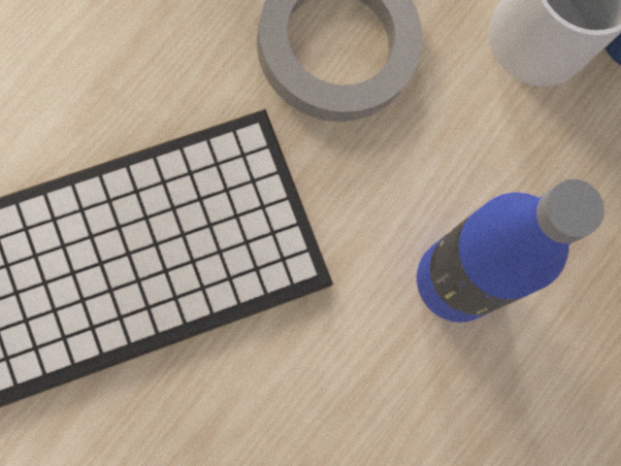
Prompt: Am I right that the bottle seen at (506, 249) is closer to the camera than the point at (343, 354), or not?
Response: yep

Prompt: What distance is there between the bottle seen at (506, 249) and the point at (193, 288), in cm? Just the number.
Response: 22.5

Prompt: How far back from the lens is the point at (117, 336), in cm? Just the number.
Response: 76.9

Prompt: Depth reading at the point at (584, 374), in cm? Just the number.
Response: 82.4

